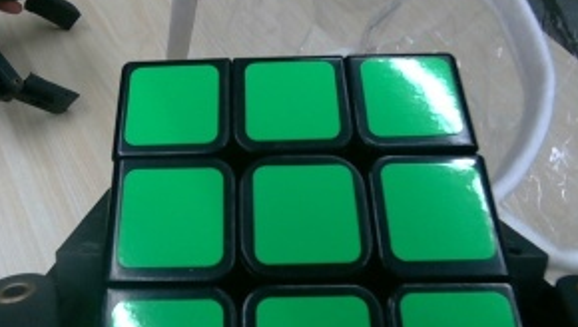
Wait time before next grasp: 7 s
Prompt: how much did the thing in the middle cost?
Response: Can't tell the price from a photo.

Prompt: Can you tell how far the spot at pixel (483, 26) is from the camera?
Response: 18 in

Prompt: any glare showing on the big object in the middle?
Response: Yes, there's bright glare on part of it.

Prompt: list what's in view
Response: puzzle cube, clear plastic with a white rim, black parts, light wood-look surface

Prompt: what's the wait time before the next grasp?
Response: The wait before the next grasp is 7 s.

